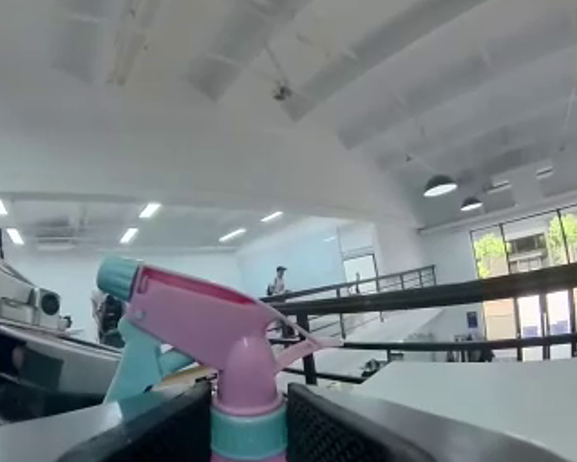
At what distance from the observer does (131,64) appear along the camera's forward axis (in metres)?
2.35

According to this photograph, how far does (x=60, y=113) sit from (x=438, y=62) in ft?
16.50

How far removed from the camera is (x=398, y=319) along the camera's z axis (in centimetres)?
538.9

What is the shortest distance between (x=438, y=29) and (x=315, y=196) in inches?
120.37

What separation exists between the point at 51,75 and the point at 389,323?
254.73 inches

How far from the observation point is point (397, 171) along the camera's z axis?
6917 mm

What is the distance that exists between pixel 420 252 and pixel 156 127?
7642mm

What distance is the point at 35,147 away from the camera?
191.1cm

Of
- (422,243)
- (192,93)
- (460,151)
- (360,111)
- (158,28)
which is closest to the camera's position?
(158,28)

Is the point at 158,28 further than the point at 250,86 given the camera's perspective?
No

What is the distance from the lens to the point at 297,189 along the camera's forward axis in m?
4.36

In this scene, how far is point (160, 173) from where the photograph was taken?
110.58 inches

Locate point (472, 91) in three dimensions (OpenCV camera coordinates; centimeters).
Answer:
(312.0, -235.1, 401.3)

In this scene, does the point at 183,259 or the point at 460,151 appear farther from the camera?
the point at 183,259

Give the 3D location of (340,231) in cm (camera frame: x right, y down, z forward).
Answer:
(139.0, -0.8, 724.6)

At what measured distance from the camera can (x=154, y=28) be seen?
7.007 feet

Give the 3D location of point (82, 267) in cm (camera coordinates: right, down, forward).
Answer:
(-572.6, 93.3, 630.4)

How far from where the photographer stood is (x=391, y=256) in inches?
262.09

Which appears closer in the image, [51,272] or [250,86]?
[250,86]

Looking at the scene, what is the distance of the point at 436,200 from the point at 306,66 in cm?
588.3

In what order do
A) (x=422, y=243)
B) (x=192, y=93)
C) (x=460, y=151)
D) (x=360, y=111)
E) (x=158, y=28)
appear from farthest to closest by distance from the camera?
(x=422, y=243)
(x=460, y=151)
(x=360, y=111)
(x=192, y=93)
(x=158, y=28)

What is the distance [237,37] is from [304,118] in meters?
2.16

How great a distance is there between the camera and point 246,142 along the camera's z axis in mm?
3800
